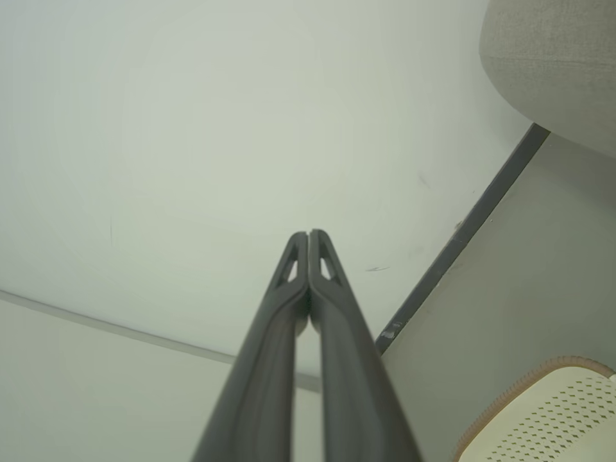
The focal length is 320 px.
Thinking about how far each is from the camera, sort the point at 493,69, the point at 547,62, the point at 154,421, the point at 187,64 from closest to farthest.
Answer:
the point at 547,62
the point at 493,69
the point at 187,64
the point at 154,421

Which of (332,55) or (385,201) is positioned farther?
(385,201)

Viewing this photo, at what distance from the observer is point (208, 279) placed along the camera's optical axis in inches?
34.47

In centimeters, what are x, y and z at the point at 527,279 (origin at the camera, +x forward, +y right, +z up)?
(62.5, 42.3, -9.3)

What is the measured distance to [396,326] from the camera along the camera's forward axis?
973 mm

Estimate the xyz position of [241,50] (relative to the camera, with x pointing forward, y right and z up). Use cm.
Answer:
(58.6, -12.5, 34.0)

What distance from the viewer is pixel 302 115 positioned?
2.143ft

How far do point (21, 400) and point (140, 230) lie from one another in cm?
49.0

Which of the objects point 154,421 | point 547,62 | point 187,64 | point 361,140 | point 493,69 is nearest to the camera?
point 547,62

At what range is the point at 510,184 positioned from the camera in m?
0.734

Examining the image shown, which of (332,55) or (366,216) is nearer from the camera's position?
(332,55)

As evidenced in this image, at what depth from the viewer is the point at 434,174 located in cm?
73.0

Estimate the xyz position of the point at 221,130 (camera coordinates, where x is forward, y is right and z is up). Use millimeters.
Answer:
(663, -184, 213)

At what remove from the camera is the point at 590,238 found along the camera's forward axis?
535 millimetres

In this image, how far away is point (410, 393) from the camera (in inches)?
33.31

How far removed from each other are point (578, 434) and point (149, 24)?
945 mm

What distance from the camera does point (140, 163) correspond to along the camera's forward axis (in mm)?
692

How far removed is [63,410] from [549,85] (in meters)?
1.092

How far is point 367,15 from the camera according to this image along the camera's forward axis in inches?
22.23

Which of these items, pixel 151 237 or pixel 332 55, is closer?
pixel 332 55

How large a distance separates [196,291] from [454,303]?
0.686m

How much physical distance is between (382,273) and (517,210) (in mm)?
344

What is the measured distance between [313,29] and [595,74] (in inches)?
18.00
